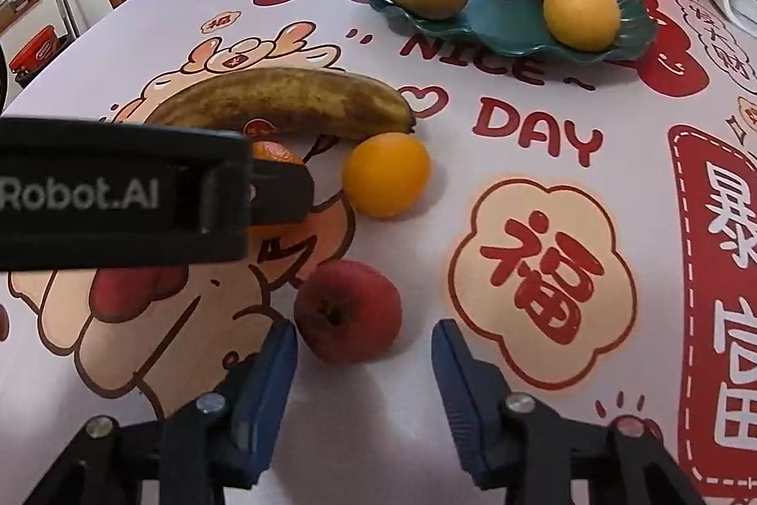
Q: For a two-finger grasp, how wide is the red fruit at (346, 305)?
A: approximately 3.3 cm
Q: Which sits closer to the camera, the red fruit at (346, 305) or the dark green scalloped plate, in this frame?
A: the red fruit
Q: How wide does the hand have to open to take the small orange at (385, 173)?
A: approximately 3.5 cm
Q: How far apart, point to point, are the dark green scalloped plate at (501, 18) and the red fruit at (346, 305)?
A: approximately 23.6 cm
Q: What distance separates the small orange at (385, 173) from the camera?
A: approximately 14.1 cm
